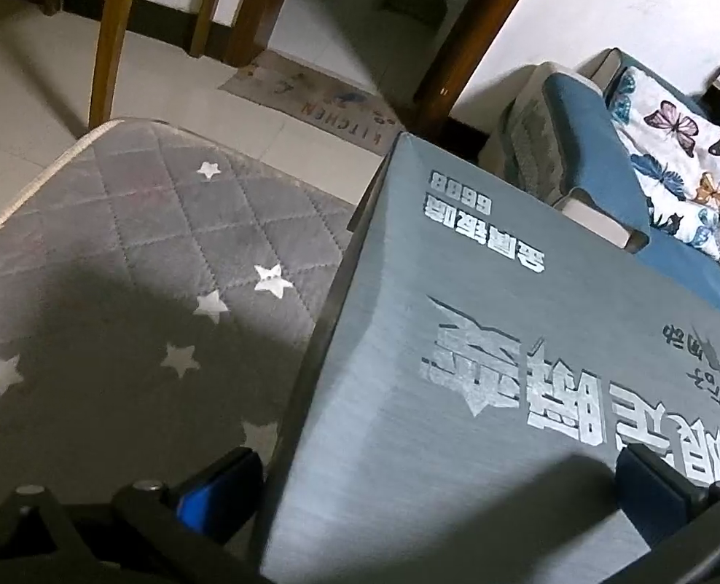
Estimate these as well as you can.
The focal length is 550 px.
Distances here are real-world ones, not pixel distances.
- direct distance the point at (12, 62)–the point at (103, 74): 2.3 ft
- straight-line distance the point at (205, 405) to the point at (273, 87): 6.1 ft
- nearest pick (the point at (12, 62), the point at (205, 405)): the point at (205, 405)
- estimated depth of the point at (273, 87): 6.3 ft
